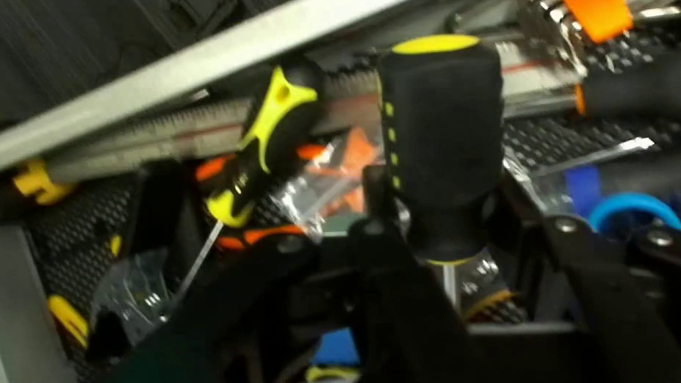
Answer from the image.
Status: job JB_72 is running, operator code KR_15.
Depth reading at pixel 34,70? Approximately 145.1 cm
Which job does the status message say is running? JB_72
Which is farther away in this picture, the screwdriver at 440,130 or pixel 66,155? Pixel 66,155
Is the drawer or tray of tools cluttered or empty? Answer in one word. Cluttered
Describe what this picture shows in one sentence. A blurry close-up of a dark gripper over a jumble of hand tools, including yellow and black handled ones, on a black textured surface.
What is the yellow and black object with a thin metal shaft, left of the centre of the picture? A screwdriver
